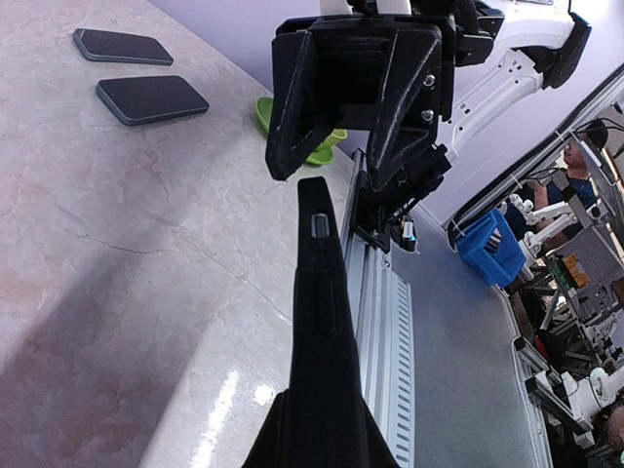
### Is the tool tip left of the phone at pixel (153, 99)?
no

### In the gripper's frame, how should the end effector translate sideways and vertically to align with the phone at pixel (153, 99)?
17.5 centimetres to the left / 7.4 centimetres up

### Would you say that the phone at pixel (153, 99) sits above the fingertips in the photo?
yes

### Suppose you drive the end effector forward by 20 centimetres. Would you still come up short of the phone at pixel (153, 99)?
yes

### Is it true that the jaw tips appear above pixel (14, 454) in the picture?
yes

